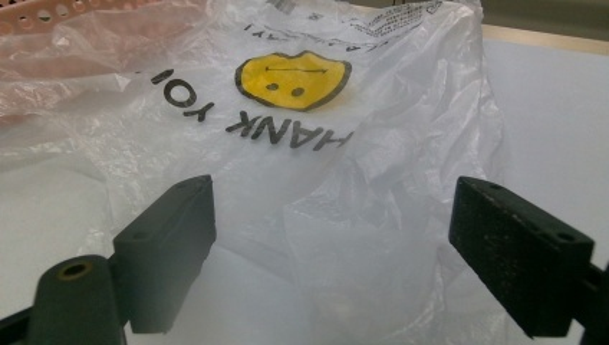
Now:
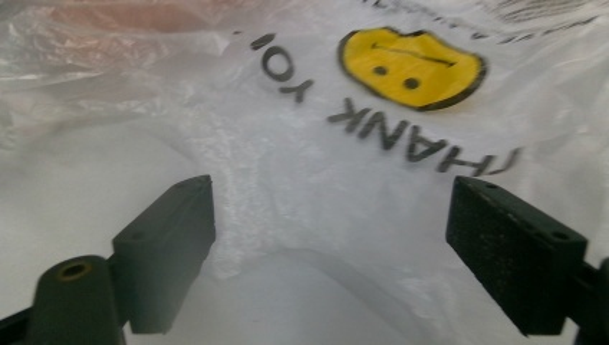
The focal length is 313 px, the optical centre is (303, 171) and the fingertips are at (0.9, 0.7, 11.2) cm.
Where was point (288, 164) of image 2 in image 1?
[191, 169]
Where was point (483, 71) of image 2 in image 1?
[348, 71]
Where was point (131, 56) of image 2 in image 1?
[34, 99]
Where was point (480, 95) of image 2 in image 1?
[348, 90]
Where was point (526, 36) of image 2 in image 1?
[385, 43]
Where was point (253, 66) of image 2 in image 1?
[156, 98]
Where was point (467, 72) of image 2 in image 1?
[336, 74]
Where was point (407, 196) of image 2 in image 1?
[295, 175]
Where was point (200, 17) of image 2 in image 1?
[106, 65]
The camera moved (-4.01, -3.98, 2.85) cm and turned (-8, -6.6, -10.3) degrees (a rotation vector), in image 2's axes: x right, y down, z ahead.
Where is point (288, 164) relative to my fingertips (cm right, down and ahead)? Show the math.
In image 1: (191, 169)
Lens distortion: small
Corrected for the turn = (191, 169) rotated by (8, 6.6, 10.3) degrees = (235, 109)
Disparity in y = 109 - 164 = -55 px
Pixels from centre = 109 - 171 = -62 px
Depth = (focal length * move down - pixels from centre * move ahead) / disparity = (313 * (-3.98) - (-62) * 2.85) / (-55) = (-1245.74 - (-176.7)) / (-55) = -1069.04 / (-55) = 19.4 cm
Right of the camera = (x - centre x) * depth / focal length = (288 - 303) * 19.4 / 313 = -0.9 cm
Down from the camera = (y - centre y) * depth / focal length = (164 - 171) * 19.4 / 313 = -0.4 cm
From the fingertips = (right, down, depth) - fingertips = (-0.9, -0.4, 19.4) - (0.9, 0.7, 11.2) = (-1.8, -1.1, 8.2) cm
Between the fingers? no
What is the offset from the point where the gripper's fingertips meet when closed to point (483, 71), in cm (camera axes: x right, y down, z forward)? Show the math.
In image 1: (348, 71)
Lens distortion: small
Corrected for the turn = (348, 71) rotated by (8, 6.6, 10.3) degrees = (412, 31)
Disparity in x = 412 - 483 = -71 px
Pixels from centre = 412 - 303 = 109 px
Depth = (focal length * move right - pixels from centre * move ahead) / disparity = (313 * (-4.01) - 109 * 2.85) / (-71) = (-1255.13 - 310.65) / (-71) = -1565.78 / (-71) = 22.1 cm
Right of the camera: about 12.8 cm
Down from the camera: about -7.2 cm
From the fingertips = (right, down, depth) - fingertips = (12.8, -7.2, 22.1) - (0.9, 0.7, 11.2) = (11.9, -7.9, 10.9) cm
Between the fingers? no
